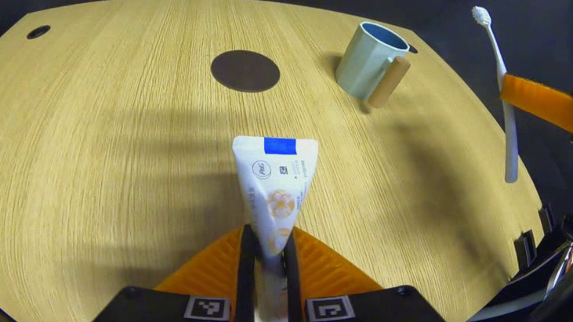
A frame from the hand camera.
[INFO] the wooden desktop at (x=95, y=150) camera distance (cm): 23
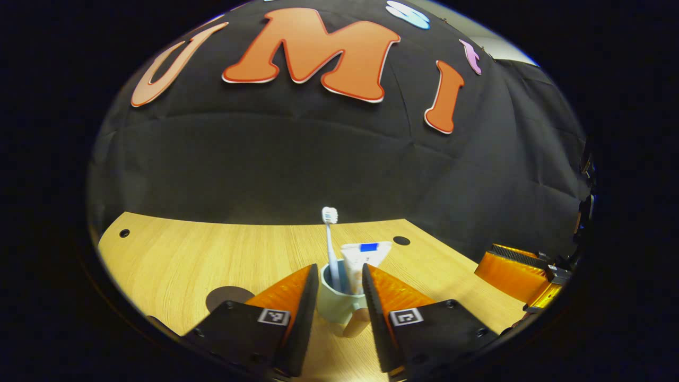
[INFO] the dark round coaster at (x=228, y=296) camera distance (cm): 20
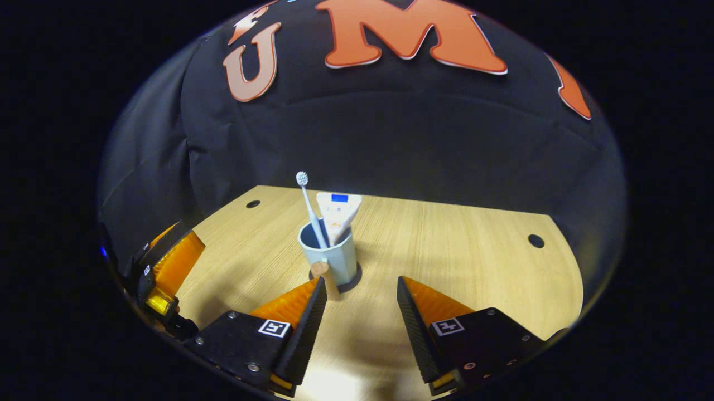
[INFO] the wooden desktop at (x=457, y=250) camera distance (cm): 28
